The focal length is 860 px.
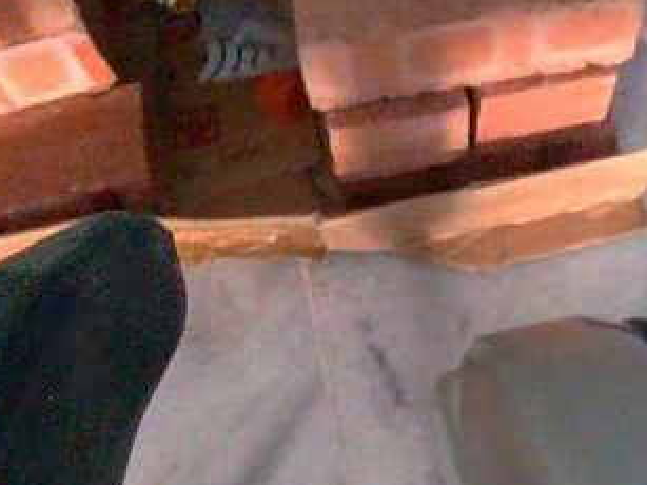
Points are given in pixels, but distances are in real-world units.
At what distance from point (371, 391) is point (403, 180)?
5.83 inches

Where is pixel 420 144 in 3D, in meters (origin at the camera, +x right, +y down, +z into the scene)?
(0.065, -0.066, 0.572)

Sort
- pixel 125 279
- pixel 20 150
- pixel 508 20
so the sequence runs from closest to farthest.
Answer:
pixel 125 279
pixel 508 20
pixel 20 150

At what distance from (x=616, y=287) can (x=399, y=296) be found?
15.6 cm

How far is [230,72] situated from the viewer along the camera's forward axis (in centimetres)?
72.7

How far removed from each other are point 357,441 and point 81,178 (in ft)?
0.89

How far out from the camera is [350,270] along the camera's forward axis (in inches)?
25.25

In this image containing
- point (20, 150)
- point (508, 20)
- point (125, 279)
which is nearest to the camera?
point (125, 279)

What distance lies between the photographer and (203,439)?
0.60 m

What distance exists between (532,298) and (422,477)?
14.8cm

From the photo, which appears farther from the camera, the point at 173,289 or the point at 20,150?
the point at 20,150

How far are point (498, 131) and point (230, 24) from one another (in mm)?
294

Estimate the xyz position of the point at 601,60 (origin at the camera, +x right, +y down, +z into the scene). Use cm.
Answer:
(17.6, -11.5, 52.6)

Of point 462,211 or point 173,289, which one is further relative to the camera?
point 462,211

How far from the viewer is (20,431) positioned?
67mm

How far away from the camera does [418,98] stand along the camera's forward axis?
0.54m

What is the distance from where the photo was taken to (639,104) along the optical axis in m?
0.67

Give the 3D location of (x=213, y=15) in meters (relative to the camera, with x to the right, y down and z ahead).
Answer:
(-0.096, -0.200, 0.759)

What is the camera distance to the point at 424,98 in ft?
1.78

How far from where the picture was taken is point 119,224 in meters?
0.09

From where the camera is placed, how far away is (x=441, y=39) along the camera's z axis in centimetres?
49.5

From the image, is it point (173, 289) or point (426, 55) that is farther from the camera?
point (426, 55)
